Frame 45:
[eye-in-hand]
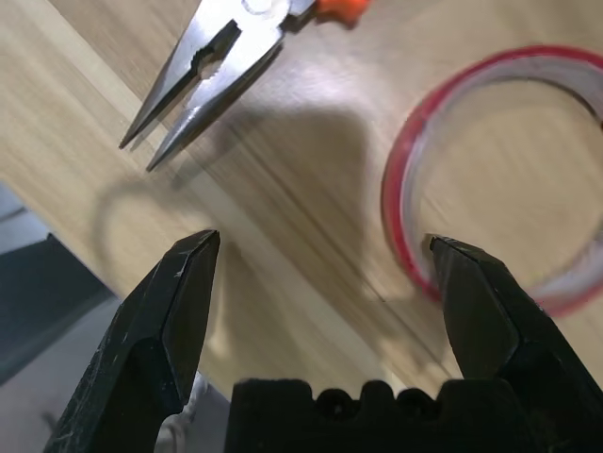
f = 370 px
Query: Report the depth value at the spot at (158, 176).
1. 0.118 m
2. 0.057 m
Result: 1.
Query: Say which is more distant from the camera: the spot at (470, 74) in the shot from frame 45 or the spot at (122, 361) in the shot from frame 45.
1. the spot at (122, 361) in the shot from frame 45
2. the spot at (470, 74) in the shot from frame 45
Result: 2.
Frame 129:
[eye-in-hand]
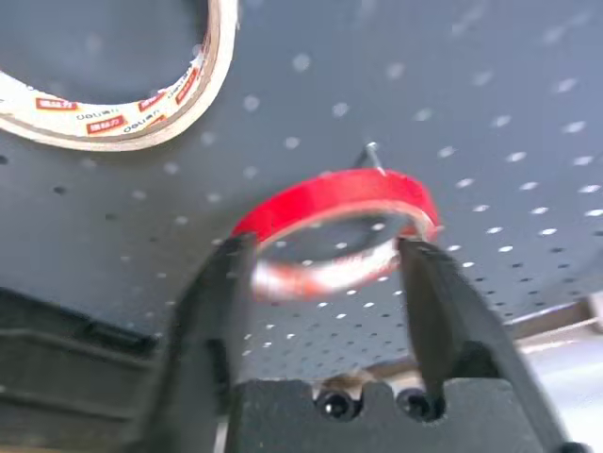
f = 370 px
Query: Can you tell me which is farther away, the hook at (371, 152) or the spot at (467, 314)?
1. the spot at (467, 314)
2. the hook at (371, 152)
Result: 2.
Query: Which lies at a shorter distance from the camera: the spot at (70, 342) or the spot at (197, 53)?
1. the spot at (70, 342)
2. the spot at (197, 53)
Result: 2.
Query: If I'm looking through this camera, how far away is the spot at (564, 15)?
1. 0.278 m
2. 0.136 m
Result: 2.
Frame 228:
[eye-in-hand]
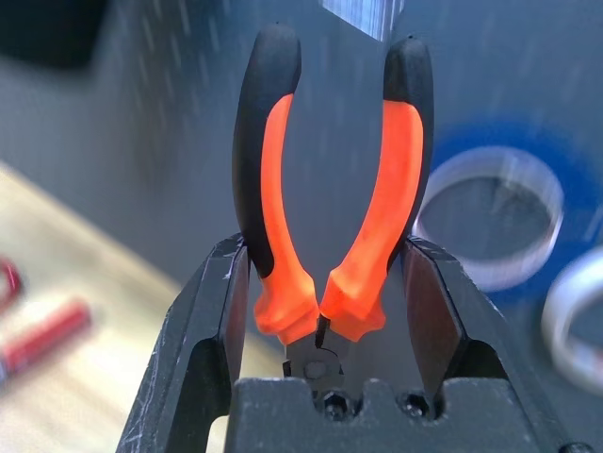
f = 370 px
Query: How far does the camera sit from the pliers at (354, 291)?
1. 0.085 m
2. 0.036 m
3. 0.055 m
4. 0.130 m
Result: 4.
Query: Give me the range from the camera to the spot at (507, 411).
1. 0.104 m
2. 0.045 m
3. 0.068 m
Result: 3.
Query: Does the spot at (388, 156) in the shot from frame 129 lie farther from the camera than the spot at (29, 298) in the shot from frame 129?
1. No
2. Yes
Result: 1.
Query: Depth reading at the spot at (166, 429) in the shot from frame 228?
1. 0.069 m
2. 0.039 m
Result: 1.
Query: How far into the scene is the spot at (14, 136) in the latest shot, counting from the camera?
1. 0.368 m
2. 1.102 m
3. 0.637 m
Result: 1.
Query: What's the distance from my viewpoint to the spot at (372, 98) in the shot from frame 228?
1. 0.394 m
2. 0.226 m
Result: 2.
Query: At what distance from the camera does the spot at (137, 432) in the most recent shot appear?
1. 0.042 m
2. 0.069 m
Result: 2.
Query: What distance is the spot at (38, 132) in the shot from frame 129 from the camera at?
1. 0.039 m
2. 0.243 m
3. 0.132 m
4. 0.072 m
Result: 3.
